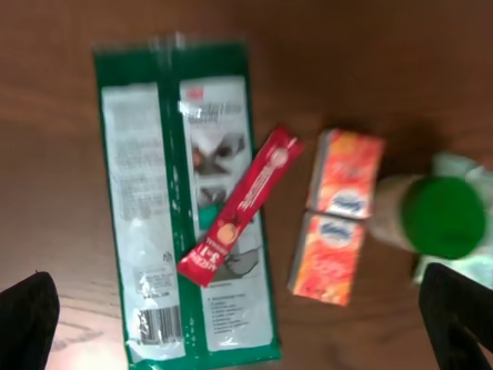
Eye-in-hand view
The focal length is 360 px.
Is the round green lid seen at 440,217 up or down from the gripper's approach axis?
down
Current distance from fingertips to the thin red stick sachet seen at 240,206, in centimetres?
22.5 centimetres
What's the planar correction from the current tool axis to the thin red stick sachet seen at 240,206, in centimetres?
0.7 centimetres to the right, then 9.2 centimetres down
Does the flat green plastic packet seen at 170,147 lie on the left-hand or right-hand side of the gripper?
left
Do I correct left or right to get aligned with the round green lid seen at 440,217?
right
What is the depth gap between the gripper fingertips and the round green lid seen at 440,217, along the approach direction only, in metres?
0.165 metres
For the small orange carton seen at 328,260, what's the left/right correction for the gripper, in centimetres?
8.5 centimetres to the right
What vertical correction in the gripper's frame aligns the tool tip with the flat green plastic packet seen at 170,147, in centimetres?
4.5 centimetres down
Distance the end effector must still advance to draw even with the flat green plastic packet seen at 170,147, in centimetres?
22.8 centimetres
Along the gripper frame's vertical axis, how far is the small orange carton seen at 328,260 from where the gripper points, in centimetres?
13.6 centimetres down
